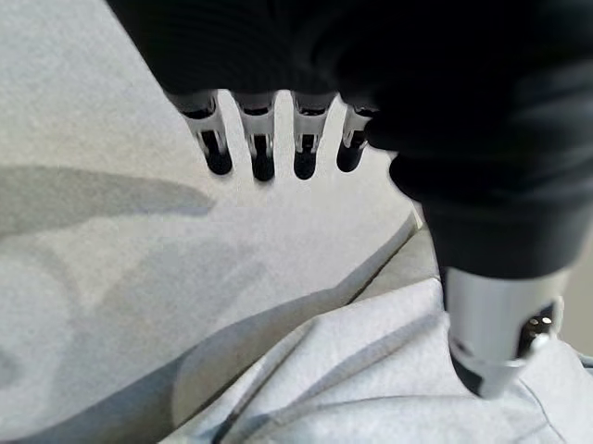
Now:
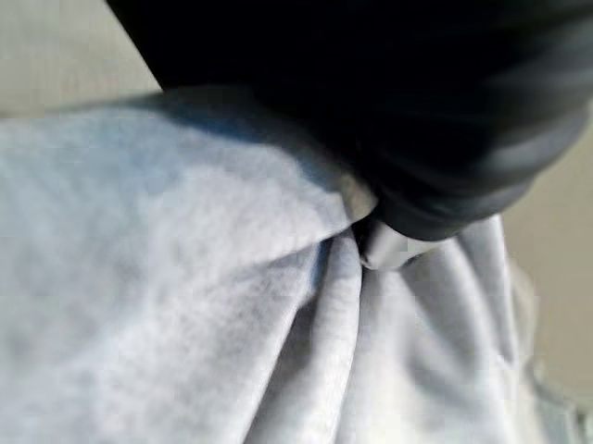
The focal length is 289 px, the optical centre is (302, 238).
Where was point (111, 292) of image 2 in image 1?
out of view
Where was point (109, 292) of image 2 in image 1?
out of view
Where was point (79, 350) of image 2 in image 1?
out of view
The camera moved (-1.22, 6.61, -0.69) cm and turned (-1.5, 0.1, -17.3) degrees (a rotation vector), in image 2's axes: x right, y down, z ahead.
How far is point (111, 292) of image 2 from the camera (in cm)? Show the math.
Same point in image 1: out of view, so can't triangulate
Estimated depth: about 6.2 cm
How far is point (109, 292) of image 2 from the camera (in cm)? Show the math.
Same point in image 1: out of view, so can't triangulate
Estimated depth: about 6.2 cm
